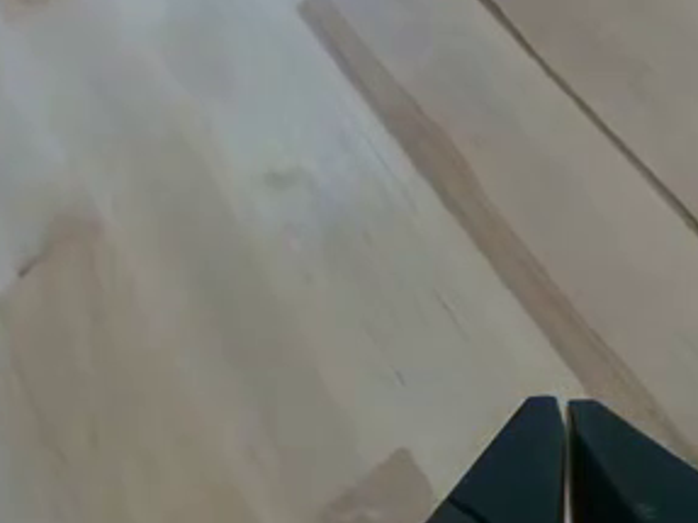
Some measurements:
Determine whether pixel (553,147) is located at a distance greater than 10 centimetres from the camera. yes
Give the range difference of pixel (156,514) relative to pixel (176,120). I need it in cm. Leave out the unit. -4
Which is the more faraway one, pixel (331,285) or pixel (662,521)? pixel (331,285)
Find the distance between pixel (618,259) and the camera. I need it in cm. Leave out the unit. 18
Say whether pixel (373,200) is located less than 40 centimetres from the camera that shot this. yes
